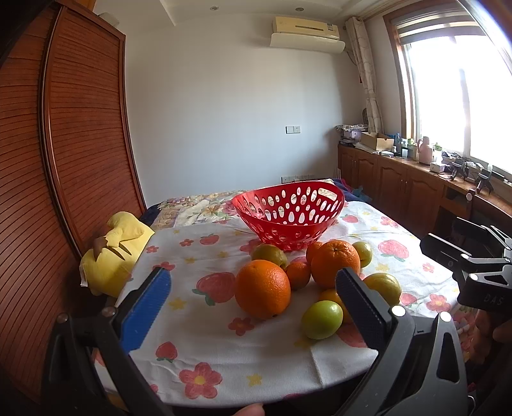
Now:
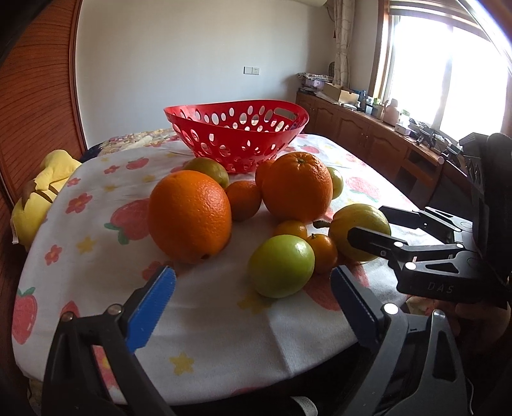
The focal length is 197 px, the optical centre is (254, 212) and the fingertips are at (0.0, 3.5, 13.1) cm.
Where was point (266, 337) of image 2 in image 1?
[310, 363]
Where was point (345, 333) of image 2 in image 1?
[363, 361]
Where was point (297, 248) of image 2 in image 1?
[331, 309]
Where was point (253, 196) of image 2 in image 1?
[305, 273]
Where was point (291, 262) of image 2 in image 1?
[327, 318]
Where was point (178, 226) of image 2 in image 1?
[259, 299]
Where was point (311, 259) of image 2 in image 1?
[340, 315]
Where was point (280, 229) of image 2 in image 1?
[323, 296]
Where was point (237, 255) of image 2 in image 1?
[294, 313]
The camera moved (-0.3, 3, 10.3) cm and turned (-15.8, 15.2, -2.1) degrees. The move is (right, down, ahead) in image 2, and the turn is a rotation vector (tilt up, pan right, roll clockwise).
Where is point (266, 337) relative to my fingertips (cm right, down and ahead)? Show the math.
Same point in image 1: (310, 363)
Lens distortion: too large to triangulate
Depth by eye ≈ 13.3 cm
Right of the camera ≈ 0.9 cm
Down from the camera ≈ 9.9 cm
Offset = (right, down, depth) − fingertips = (0.9, 9.9, 13.3) − (0.0, 3.5, 13.1) = (0.9, 6.4, 0.2) cm
Between the fingers? no
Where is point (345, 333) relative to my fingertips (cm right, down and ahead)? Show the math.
Same point in image 1: (363, 361)
Lens distortion: too large to triangulate
Depth by eye ≈ 13.4 cm
Right of the camera ≈ 8.0 cm
Down from the camera ≈ 10.5 cm
Offset = (right, down, depth) − fingertips = (8.0, 10.5, 13.4) − (0.0, 3.5, 13.1) = (8.0, 7.0, 0.3) cm
Between the fingers? no
